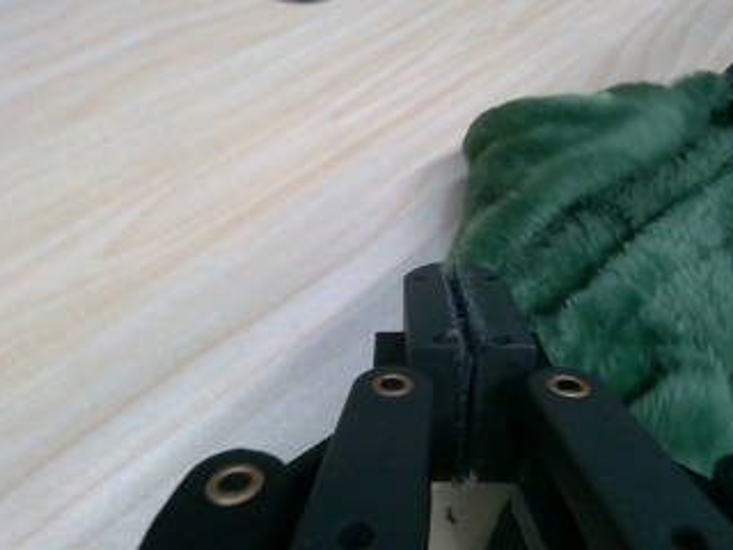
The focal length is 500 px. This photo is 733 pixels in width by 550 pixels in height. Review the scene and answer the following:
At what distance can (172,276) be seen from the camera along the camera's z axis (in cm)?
16.8

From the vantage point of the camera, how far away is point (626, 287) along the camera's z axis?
12.1cm

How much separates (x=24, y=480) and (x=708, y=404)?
0.544 feet

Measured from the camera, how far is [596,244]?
139 millimetres

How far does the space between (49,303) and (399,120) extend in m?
0.14

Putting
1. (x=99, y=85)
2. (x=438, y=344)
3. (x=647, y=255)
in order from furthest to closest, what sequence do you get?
(x=99, y=85), (x=647, y=255), (x=438, y=344)

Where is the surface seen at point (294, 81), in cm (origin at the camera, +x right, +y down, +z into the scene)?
(-3.1, -8.6, 22.3)

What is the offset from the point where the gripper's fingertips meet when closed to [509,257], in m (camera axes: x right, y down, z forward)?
(0.022, -0.012, 0.024)

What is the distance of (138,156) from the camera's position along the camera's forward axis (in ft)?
0.65

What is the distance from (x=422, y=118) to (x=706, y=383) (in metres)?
0.15

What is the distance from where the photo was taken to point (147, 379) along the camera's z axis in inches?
5.88

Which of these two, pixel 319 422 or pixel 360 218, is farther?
pixel 360 218

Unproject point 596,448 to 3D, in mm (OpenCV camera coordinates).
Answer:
(27, 21, 57)

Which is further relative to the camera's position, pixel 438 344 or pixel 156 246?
pixel 156 246

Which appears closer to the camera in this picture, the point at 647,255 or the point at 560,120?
the point at 647,255

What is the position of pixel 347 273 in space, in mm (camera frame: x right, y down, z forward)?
(-6, 0, 169)

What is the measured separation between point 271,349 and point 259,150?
0.283 ft

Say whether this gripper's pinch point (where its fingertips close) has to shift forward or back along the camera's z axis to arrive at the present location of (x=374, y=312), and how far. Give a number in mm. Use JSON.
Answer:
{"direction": "forward", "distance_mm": 49}

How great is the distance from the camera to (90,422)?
5.61 inches

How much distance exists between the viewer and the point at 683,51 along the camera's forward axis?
0.803 feet

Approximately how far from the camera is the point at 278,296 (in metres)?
0.16

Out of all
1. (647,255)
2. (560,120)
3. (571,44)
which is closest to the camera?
(647,255)

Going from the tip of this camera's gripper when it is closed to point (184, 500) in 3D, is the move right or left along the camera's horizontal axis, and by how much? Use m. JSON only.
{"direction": "left", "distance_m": 0.039}

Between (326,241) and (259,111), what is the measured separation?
0.07 metres

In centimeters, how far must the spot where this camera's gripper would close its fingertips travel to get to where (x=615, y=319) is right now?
4.3

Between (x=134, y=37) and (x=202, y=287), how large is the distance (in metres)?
0.14

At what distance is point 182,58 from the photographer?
9.05 inches
